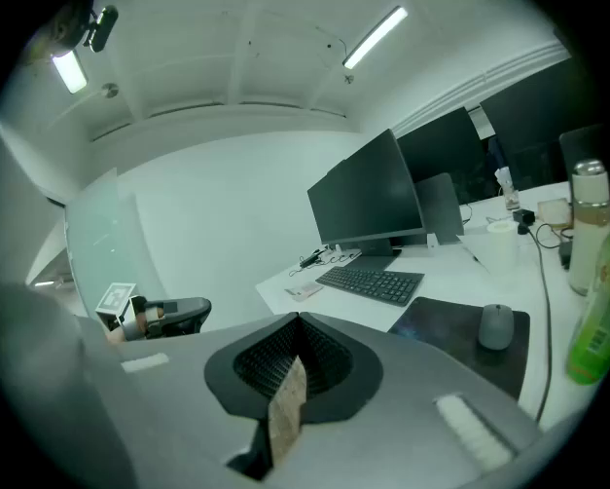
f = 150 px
Input: Which is closer to where the photo was taken from, point [208, 212] or the calculator located at [306, 287]? Tell me briefly.
Output: The calculator located at [306, 287], I think.
Input: Which is closer to where the photo was taken from, point [432, 213] or point [393, 121]? Tell me briefly.
Output: Point [432, 213], I think.
Input: Which is closer to where the photo was taken from, point [325, 108] or point [257, 148]? Tell me briefly.
Output: Point [257, 148], I think.
